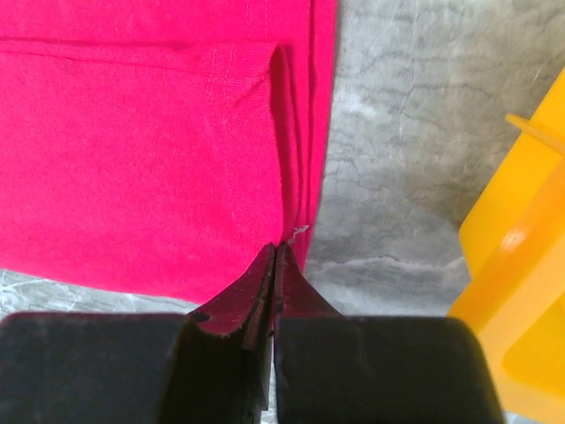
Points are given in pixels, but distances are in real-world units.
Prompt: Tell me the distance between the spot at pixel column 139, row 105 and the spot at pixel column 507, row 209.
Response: 133 millimeters

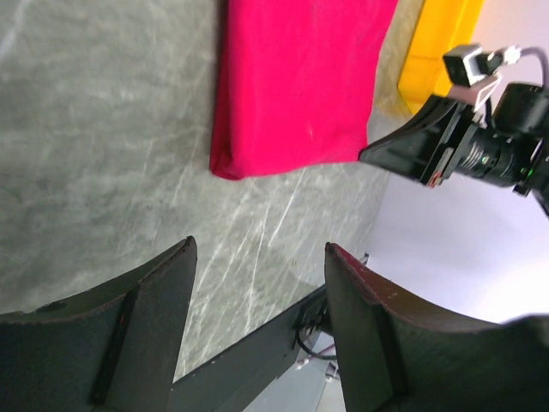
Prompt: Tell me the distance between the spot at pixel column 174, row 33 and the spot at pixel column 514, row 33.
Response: 767 millimeters

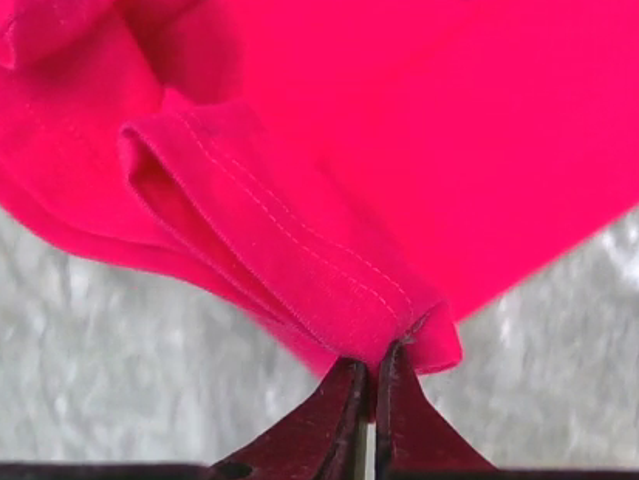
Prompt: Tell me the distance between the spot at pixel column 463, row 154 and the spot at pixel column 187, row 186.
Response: 120 millimeters

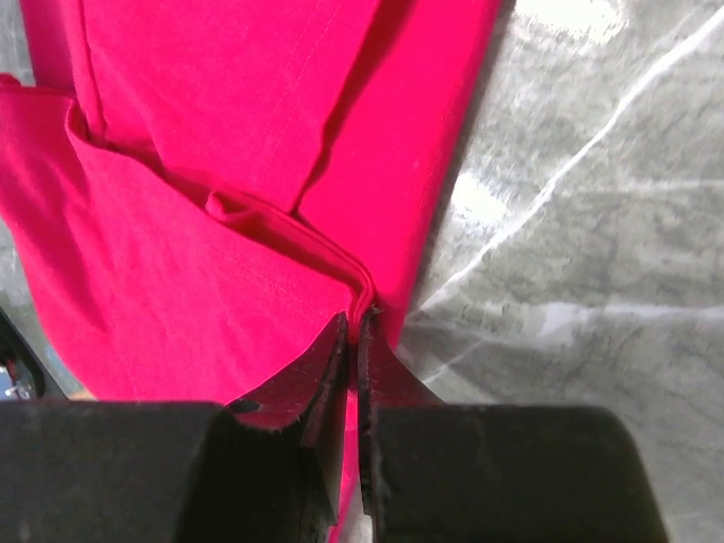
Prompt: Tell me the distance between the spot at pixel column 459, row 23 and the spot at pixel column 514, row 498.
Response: 106 millimeters

